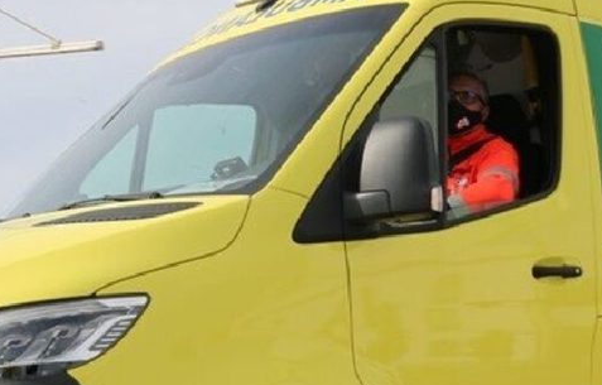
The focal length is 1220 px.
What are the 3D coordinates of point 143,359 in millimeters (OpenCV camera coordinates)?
(-437, 464, 3452)

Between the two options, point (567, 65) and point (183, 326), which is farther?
point (567, 65)

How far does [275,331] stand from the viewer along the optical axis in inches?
148

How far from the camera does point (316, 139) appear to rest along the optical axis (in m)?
3.97

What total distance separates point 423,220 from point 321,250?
433 millimetres

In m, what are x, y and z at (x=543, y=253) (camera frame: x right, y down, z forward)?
(0.90, 0.23, 4.50)

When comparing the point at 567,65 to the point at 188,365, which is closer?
the point at 188,365

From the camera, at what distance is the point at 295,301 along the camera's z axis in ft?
12.5

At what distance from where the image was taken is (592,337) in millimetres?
4650

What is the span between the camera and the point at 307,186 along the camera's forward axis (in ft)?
12.8

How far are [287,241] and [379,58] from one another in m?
0.79

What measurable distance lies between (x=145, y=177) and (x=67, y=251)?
1.01m

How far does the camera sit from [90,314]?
135 inches

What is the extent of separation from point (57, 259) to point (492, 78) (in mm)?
2046

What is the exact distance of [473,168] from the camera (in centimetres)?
452

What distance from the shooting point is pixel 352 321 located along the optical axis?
3935 mm

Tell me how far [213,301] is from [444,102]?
1.24m

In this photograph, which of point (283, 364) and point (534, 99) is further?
point (534, 99)

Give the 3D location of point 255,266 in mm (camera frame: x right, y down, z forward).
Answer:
(-137, 226, 3738)

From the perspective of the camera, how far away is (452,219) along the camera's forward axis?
4.24 metres

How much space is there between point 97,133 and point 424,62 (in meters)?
1.53
